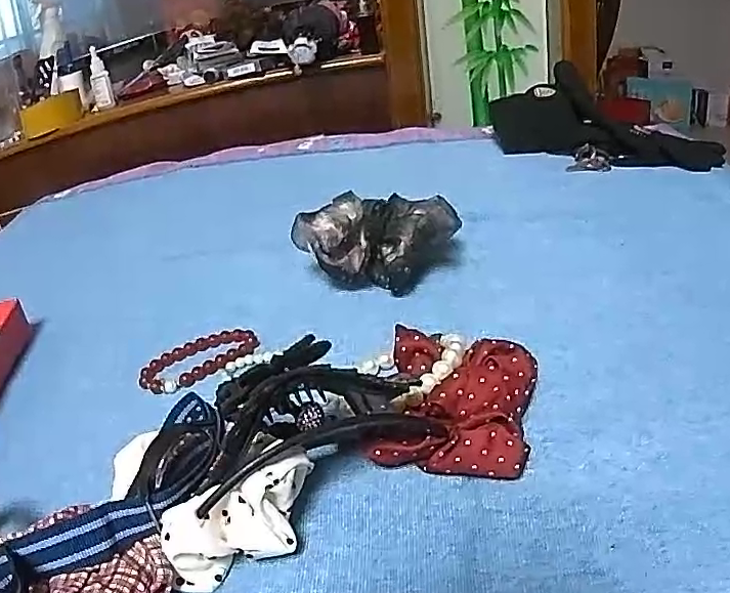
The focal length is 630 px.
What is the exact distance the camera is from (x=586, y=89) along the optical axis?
65.6 centimetres

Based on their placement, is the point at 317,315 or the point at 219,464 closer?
the point at 219,464

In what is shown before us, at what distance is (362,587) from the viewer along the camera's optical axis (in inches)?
8.37

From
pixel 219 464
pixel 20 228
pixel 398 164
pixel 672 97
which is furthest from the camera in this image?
pixel 672 97

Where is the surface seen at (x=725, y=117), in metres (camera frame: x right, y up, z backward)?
(2.393, 1.392, -3.744)

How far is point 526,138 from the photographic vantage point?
667mm

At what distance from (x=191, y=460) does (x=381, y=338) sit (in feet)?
0.515

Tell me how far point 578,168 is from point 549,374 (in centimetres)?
36.5

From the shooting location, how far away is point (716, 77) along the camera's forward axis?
3.730 metres

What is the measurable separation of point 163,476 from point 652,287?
0.318 m

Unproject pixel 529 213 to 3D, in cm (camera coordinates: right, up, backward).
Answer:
(13.3, 7.2, -50.6)

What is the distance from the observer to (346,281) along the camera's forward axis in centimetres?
43.0

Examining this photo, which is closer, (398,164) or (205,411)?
(205,411)

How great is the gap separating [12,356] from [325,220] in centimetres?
24.5

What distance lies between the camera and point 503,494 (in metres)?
0.244

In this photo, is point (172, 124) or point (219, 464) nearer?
point (219, 464)

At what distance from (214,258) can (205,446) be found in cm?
29.2

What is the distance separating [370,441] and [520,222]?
0.287 m

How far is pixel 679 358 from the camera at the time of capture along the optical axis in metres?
0.312

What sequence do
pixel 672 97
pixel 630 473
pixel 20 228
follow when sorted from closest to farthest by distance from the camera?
pixel 630 473
pixel 20 228
pixel 672 97

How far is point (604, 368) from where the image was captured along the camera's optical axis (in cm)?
31.1

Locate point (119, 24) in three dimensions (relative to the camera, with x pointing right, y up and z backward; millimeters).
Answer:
(-445, 519, -1014)

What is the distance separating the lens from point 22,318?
17.18 inches
